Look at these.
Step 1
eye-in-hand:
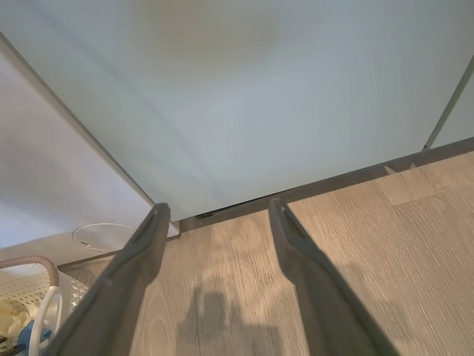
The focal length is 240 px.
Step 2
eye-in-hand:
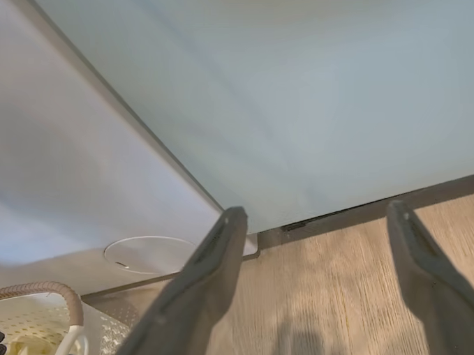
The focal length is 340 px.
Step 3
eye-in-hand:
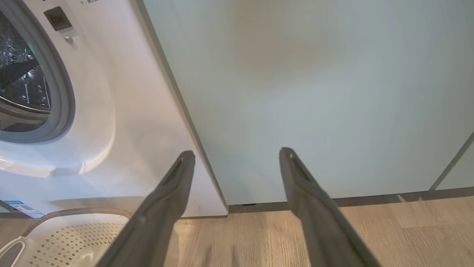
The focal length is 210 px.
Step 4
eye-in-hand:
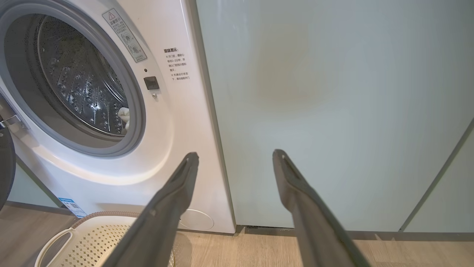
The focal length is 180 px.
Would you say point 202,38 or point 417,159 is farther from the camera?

Point 417,159

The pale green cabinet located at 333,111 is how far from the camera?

0.282 metres

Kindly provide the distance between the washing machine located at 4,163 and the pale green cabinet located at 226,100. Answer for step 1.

0.247 metres

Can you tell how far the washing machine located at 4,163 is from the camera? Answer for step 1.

0.235 metres

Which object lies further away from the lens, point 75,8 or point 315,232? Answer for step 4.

Point 75,8

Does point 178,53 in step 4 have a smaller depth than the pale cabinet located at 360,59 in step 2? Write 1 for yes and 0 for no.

0

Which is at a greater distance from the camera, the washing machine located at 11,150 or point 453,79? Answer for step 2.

The washing machine located at 11,150

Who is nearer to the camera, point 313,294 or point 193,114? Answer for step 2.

Point 193,114

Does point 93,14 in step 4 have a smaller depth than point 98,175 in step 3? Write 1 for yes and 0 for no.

1

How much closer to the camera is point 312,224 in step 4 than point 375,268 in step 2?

0.338 metres

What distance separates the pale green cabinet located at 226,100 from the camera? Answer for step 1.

0.235 metres

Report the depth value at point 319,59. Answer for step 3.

0.221 metres

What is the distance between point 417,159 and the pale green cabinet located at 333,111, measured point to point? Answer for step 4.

0.191 metres

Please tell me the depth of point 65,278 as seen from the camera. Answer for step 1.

0.346 metres

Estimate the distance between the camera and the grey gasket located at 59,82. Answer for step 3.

0.274 metres

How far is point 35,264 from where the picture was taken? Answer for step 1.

0.345 metres

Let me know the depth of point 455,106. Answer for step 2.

0.249 metres

